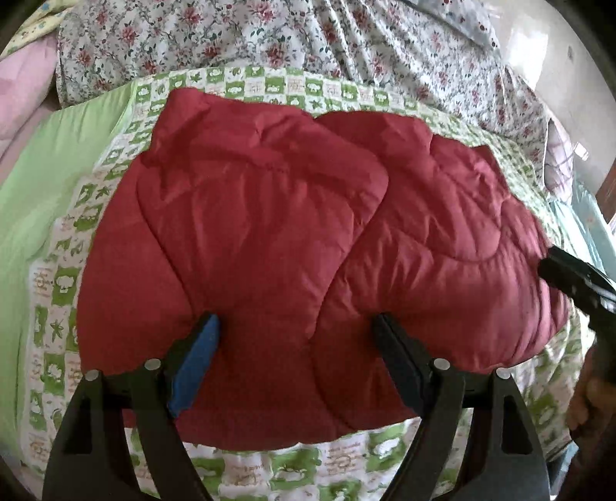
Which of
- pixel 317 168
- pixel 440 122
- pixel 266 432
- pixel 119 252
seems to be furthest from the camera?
pixel 440 122

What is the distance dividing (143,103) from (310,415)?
1.856ft

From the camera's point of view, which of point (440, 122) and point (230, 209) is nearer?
point (230, 209)

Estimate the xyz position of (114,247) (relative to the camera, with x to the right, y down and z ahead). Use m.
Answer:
(-0.111, -0.003, 0.112)

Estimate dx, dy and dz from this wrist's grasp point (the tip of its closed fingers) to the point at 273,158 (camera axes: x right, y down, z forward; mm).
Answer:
(-16, -97, 19)

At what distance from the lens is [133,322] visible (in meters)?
0.096

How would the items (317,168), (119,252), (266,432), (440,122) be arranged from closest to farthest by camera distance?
(266,432) → (119,252) → (317,168) → (440,122)

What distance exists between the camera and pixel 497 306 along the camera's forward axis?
109 millimetres

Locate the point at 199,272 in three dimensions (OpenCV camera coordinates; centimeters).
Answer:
(-4.9, 1.0, 11.0)

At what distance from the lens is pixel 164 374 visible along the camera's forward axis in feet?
0.204

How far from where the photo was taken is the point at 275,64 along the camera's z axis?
14.98 inches

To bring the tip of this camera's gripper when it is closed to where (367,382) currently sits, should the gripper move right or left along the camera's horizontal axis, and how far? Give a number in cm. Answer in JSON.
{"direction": "right", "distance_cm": 3.4}

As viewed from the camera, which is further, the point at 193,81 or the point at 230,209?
the point at 193,81

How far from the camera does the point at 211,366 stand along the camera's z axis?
9.9cm

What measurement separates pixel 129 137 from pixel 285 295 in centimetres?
42.6

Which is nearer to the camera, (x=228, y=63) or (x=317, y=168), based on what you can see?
(x=317, y=168)

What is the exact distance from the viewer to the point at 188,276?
0.359ft

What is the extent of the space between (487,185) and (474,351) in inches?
6.58

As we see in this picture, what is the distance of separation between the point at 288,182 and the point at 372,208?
0.054m

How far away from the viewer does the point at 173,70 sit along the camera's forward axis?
0.350 m

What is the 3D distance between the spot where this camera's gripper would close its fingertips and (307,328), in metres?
0.024

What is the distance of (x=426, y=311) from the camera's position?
0.112 metres

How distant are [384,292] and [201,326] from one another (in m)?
0.089

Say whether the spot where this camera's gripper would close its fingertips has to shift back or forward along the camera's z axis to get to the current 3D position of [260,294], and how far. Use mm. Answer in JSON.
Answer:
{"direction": "back", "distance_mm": 21}

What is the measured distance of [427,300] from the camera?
4.47 inches

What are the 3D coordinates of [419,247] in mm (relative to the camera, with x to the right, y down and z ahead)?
(72, -2, 128)

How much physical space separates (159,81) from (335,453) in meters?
0.641
